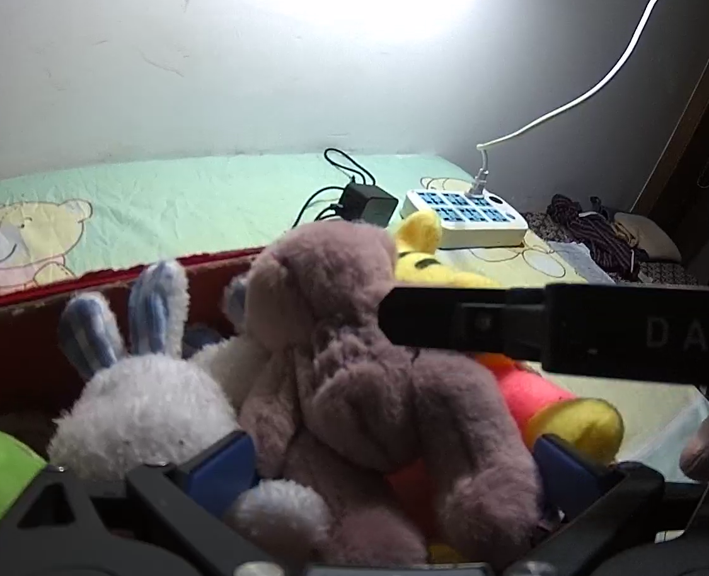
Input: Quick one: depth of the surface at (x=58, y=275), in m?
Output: Around 0.363 metres.
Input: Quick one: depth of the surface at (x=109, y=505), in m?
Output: Around 0.080 metres.
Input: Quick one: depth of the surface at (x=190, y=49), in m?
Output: Around 0.506 metres.
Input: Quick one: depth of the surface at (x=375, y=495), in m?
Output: Around 0.145 metres.
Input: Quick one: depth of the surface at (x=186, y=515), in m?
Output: Around 0.073 metres.
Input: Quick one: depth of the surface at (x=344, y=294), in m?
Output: Around 0.165 metres.
